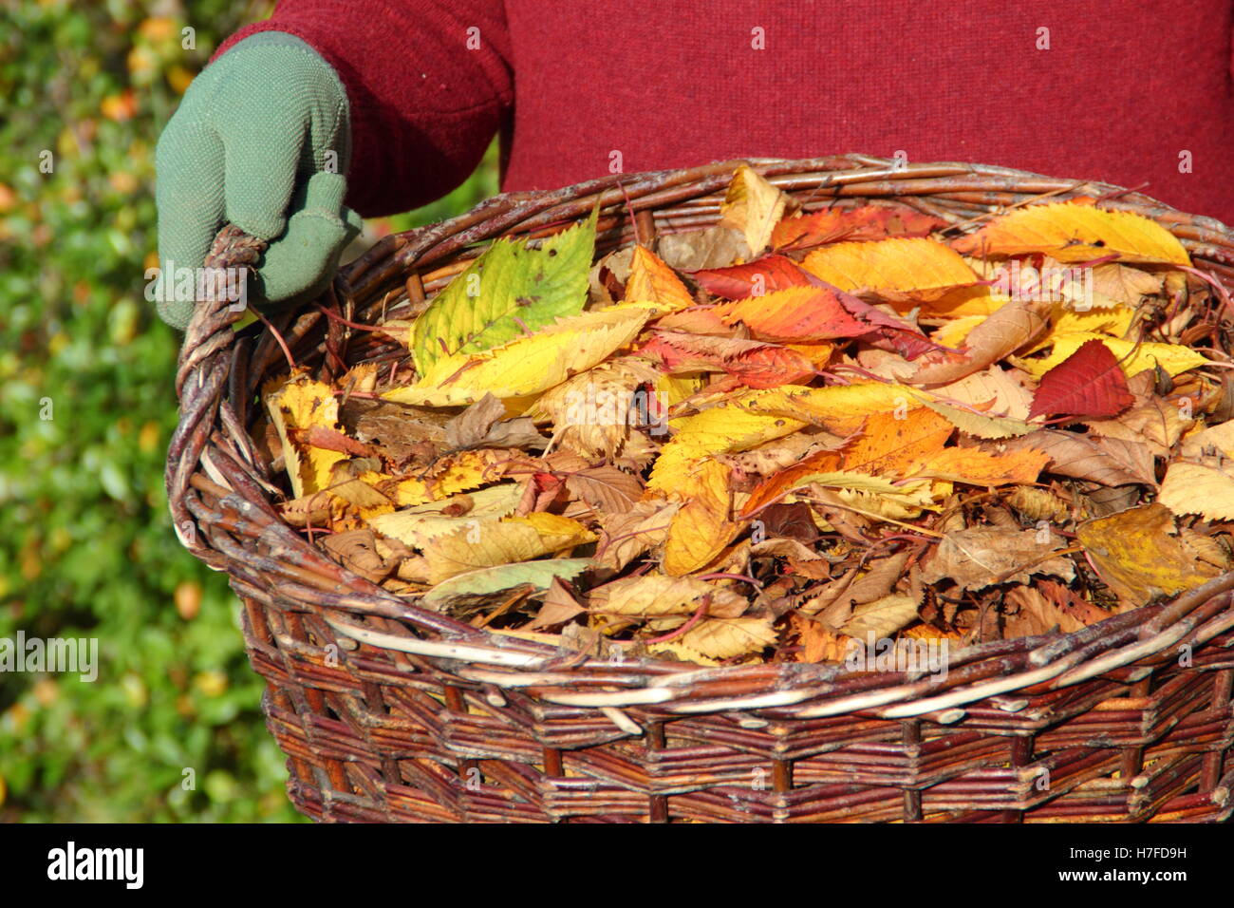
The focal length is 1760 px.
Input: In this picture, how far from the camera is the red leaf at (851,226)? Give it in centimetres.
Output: Its depth is about 78 cm.
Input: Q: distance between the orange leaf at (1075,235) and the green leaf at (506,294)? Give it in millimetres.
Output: ~247 mm
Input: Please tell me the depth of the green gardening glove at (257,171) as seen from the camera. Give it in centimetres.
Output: 70 cm, roughly.
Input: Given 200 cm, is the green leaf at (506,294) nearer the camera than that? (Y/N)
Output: Y
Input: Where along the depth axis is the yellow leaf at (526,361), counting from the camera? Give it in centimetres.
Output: 72 cm from the camera.
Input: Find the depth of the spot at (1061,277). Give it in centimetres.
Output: 75 cm from the camera.
